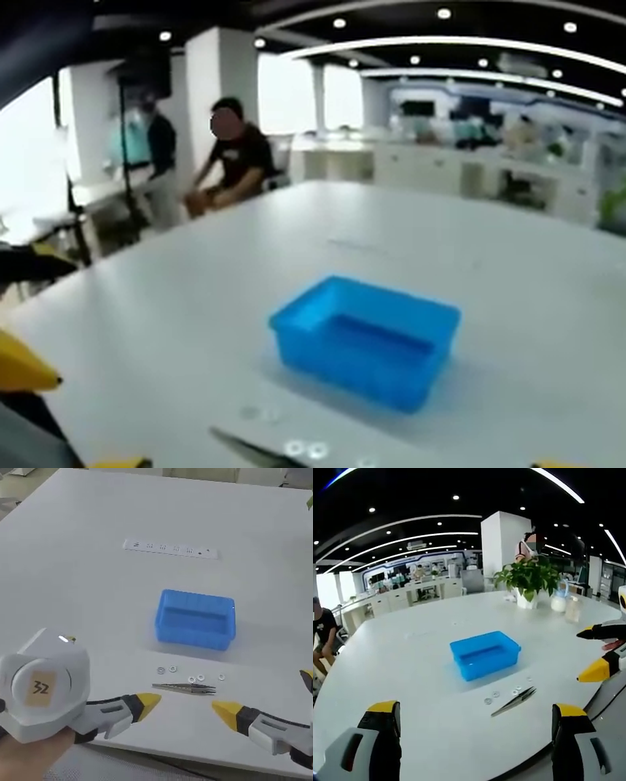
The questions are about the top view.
Q1. Compute the depth of the spot at column 504, row 435 in camera coordinates. Report lengths in millimeters.
A1. ~222 millimeters

Q2. Between the spot at column 118, row 281 and the spot at column 589, row 199, which is at greater depth?
A2. The spot at column 589, row 199

Q3. How much distance separates the camera from the spot at column 505, row 67? Report lengths in millimeters.
A3. ~3934 millimeters

